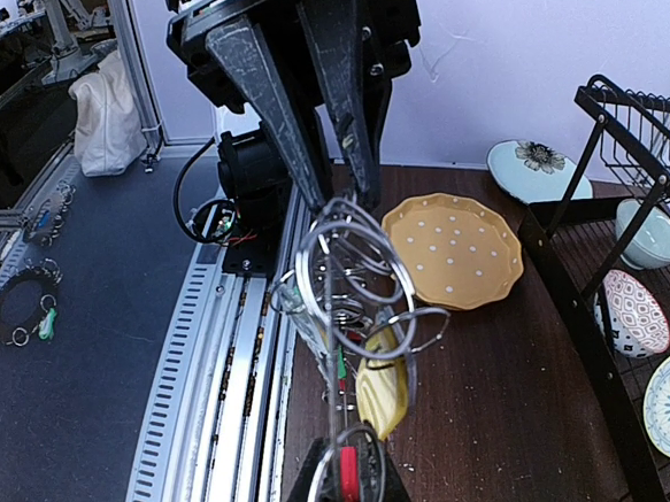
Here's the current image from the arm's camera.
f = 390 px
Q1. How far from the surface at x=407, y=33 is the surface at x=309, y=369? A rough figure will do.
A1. About 343 mm

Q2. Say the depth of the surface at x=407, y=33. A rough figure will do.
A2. About 151 mm

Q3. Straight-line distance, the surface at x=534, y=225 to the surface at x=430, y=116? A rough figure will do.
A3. About 285 mm

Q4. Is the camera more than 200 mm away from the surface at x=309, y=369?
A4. Yes

